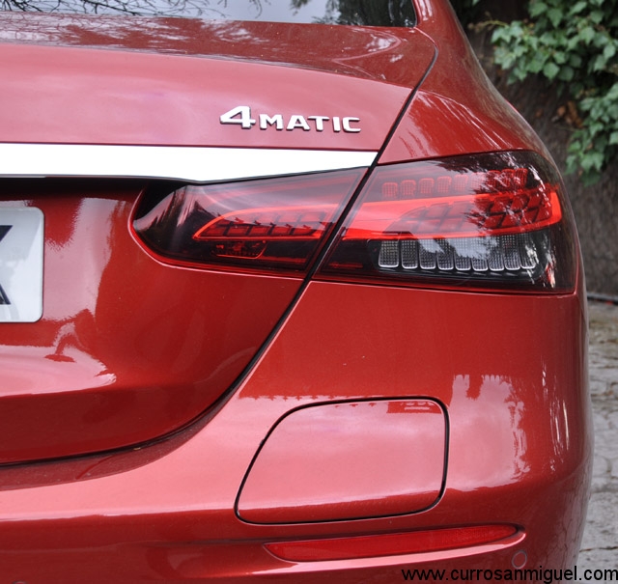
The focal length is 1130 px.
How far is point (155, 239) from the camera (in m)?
1.129
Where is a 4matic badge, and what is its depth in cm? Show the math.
Location: (290, 122)
Edge pixels: (219, 117), (358, 125)
Size in pixels = sqrt((358 - 219)**2 + (125 - 117)**2) = 139 px
Physical size ~ 13.8 cm
Distance = focal length * physical size / size in pixels = 1130 * 13.8 / 139 = 112.2 cm
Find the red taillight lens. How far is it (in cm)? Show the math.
Location: (460, 225)
Edge pixels: (340, 231), (570, 221)
Size in pixels = sqrt((570 - 340)**2 + (231 - 221)**2) = 230 px
Physical size ~ 23.4 cm
Distance = focal length * physical size / size in pixels = 1130 * 23.4 / 230 = 115.0 cm
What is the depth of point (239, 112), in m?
1.115
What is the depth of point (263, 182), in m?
1.120
